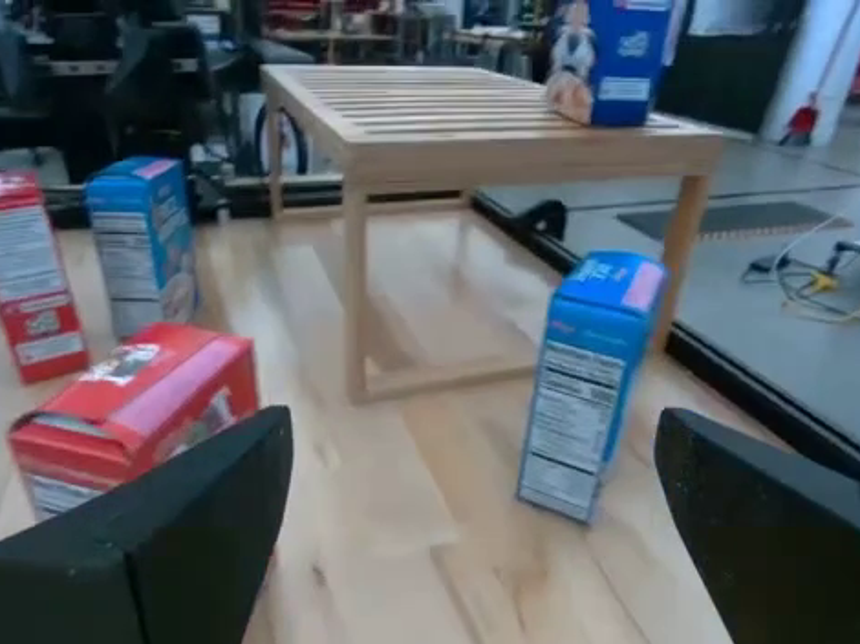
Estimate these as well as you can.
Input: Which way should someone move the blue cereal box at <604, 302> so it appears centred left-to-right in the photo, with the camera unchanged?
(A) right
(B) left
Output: B
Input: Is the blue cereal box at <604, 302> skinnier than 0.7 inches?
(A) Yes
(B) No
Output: B
